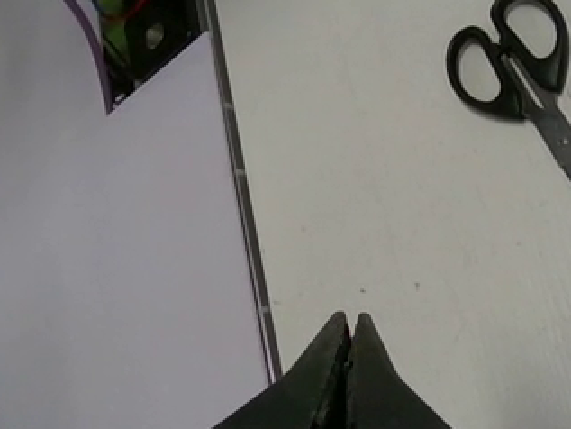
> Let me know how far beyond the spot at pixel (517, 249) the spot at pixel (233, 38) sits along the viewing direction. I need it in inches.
Around 7.3 inches
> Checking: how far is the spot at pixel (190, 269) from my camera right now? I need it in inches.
Around 19.2 inches
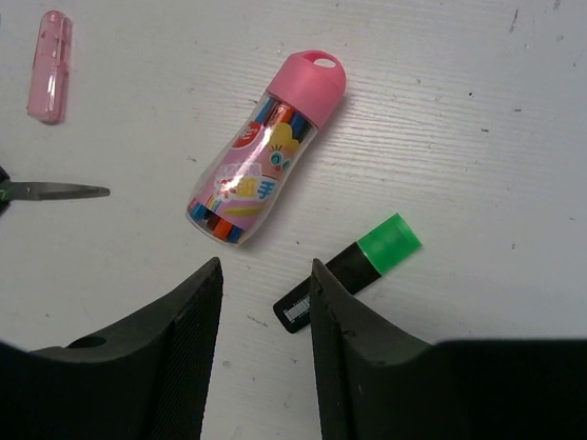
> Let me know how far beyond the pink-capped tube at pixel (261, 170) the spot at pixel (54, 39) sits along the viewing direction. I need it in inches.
Around 2.6 inches
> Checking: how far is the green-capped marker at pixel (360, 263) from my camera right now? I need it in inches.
Around 10.3 inches
